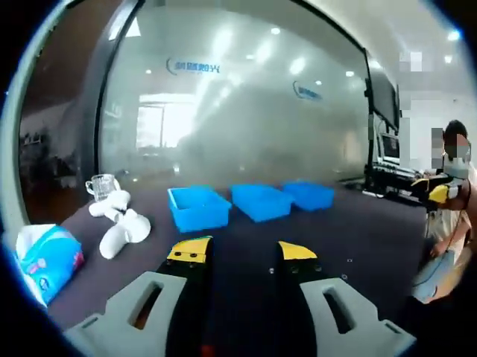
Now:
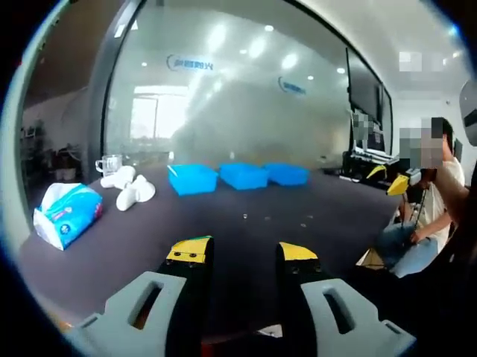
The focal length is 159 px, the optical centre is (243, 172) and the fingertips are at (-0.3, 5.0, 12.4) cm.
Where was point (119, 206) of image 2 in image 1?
[104, 253]
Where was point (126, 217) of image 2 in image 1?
[115, 264]
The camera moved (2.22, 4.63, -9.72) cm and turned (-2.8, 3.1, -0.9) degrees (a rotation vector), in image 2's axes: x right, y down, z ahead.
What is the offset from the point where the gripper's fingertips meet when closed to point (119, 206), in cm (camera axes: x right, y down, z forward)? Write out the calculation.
Same point in image 1: (104, 253)
Lens distortion: too large to triangulate
Estimated depth ≈ 23.7 cm
Right of the camera ≈ -24.3 cm
Down from the camera ≈ 6.7 cm
From the fingertips = (right, down, depth) - fingertips = (-24.3, 6.7, 23.7) - (-0.3, 5.0, 12.4) = (-24.0, 1.7, 11.3) cm
Between the fingers? no
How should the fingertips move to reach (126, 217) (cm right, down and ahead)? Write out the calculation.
Same point in image 1: (115, 264)
Lens distortion: too large to triangulate
Estimated depth ≈ 23.2 cm
Right of the camera ≈ -22.2 cm
Down from the camera ≈ 8.6 cm
From the fingertips = (right, down, depth) - fingertips = (-22.2, 8.6, 23.2) - (-0.3, 5.0, 12.4) = (-21.9, 3.6, 10.8) cm
Between the fingers? no
